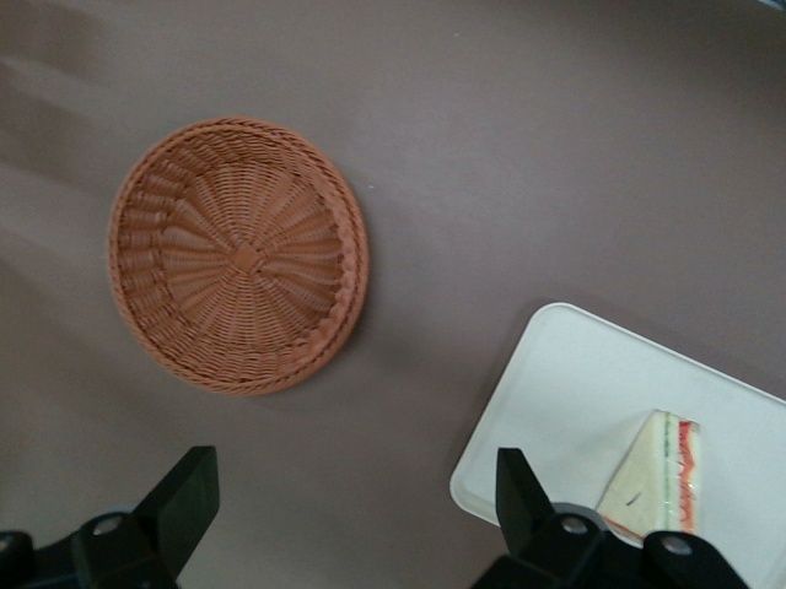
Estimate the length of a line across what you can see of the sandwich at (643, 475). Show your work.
Real span ≈ 8.3 cm
Edge pixels: (613, 473), (696, 480)
Apparent span = sqrt((696 - 613)^2 + (480 - 473)^2) = 83 px
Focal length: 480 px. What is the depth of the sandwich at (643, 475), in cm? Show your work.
Depth = focal length * real span / apparent span = 480 * 8.3 / 83 = 48.0 cm
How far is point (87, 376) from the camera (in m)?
0.600
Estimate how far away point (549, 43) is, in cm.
49.5
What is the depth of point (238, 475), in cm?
58.9
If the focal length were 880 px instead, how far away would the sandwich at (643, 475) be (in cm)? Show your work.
Depth = focal length * real span / apparent span = 880 * 8.3 / 83 = 88.0 cm
